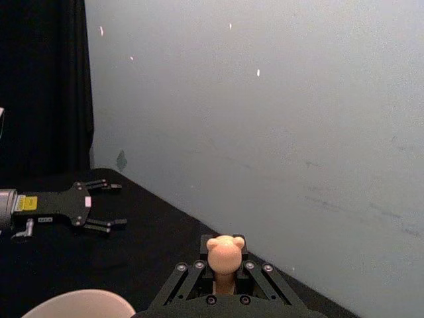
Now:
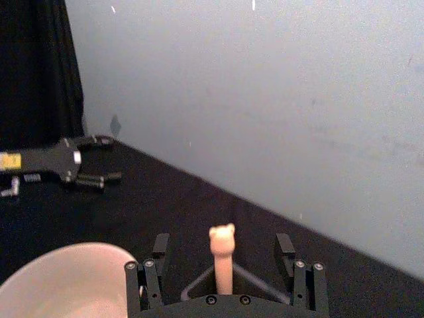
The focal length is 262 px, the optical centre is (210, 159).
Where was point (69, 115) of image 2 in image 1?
[78, 146]
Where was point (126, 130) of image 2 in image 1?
[131, 166]
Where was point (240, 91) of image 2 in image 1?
[242, 145]
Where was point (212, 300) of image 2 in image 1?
on the gripper
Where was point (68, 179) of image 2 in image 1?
[78, 223]
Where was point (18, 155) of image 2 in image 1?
[35, 198]
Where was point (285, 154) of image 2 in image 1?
[281, 208]
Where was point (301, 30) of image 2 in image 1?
[299, 100]
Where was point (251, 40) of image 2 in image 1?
[254, 102]
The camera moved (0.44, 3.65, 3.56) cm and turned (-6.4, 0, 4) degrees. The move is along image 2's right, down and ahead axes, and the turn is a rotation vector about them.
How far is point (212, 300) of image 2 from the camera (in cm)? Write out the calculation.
In image 1: it moves with the camera, so can't triangulate
Depth ≈ 9.8 cm
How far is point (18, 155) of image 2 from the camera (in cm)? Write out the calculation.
In image 1: (35, 198)
Lens distortion: small
With the camera's turn undone = (35, 198) rotated by (6.4, 0, -4) degrees = (39, 180)
Disparity in y = 180 − 155 = 25 px
Pixels from centre = 180 − 159 = 21 px
Depth = (focal length × move down − pixels from centre × move ahead) / disparity = (262 × 3.65 − 21 × 3.56) / 25 = (956.3 − 74.76) / 25 = 881.54 / 25 = 35.3 cm
